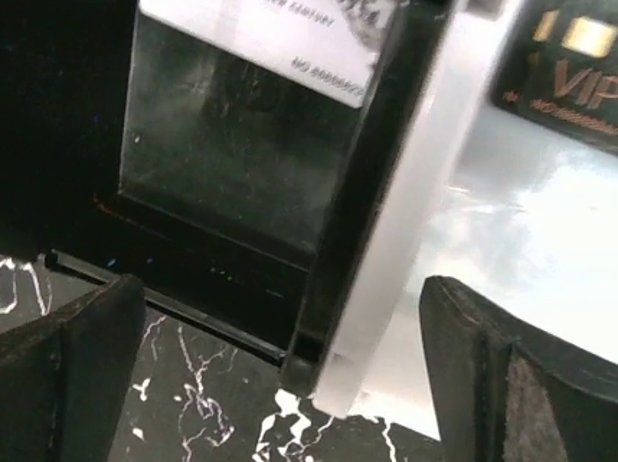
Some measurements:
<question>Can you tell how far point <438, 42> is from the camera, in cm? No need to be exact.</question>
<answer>roughly 10cm</answer>
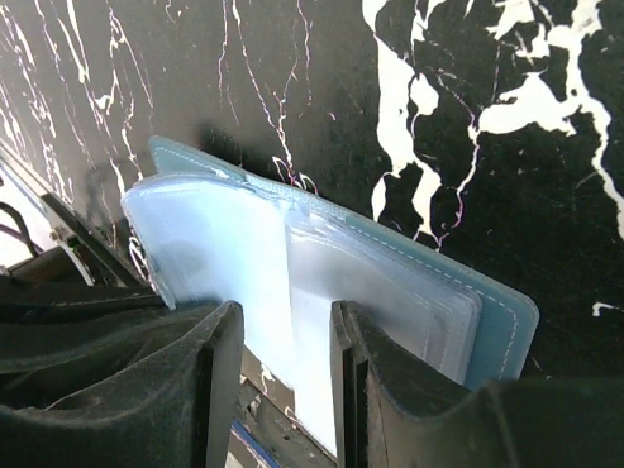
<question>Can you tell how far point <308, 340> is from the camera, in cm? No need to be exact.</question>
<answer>roughly 18cm</answer>
